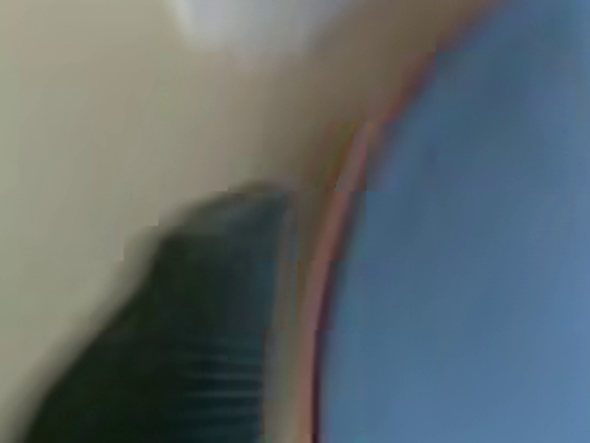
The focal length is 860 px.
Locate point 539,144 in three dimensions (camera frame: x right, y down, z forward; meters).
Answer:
(0.051, -0.016, 0.173)

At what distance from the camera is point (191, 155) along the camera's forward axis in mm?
166

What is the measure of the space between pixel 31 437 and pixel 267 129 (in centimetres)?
10.6

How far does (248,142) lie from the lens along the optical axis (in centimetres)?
16.8

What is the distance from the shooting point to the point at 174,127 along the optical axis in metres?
0.17

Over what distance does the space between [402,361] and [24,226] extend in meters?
0.07

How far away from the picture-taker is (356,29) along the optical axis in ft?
0.57

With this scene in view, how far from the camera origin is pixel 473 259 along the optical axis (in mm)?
168

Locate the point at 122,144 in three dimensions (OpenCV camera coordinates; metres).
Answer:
(-0.031, -0.014, 0.164)

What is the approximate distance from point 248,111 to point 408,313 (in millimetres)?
49

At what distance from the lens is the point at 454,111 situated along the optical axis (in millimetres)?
165

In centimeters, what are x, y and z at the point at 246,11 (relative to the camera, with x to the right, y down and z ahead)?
(-0.9, -4.1, 17.0)

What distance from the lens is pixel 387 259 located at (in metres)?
0.16

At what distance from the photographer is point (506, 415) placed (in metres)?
0.17

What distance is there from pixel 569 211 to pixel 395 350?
0.05 m

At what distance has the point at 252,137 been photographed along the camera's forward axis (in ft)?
0.55
